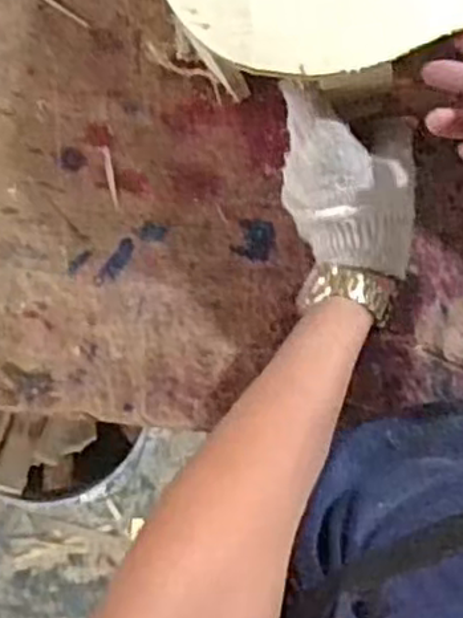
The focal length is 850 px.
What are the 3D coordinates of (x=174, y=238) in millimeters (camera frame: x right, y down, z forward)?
(-41, -51, 611)

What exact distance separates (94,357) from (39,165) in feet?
0.476

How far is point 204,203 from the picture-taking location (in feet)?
1.993

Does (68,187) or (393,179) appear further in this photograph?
(68,187)

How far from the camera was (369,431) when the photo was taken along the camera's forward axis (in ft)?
1.697

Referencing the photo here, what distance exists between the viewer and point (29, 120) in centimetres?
61.9

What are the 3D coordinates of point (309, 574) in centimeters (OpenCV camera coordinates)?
(3.7, 12.5, 41.2)

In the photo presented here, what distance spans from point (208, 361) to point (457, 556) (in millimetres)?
274

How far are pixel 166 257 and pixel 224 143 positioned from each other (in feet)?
0.301

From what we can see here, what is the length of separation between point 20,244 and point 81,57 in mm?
144

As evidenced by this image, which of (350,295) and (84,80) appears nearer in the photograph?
(350,295)

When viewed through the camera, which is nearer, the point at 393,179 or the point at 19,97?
the point at 393,179

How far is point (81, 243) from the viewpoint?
2.031ft

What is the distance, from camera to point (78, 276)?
62.0 cm

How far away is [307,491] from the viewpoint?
45.5 cm

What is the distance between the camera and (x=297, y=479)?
17.71 inches

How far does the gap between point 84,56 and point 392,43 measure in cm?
25.0

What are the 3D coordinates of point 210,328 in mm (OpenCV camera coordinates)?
(-15, 13, 610)

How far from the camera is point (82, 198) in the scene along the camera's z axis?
61.8cm

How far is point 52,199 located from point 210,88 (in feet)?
0.459

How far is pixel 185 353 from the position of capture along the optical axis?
0.609 meters
